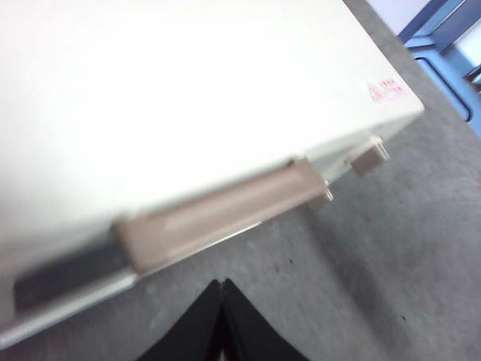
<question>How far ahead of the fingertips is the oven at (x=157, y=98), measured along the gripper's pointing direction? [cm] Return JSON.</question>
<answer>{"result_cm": 10}</answer>
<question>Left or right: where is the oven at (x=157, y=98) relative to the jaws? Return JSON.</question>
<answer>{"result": "left"}</answer>
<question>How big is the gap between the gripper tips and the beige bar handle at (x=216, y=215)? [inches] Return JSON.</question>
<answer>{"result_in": 3}</answer>
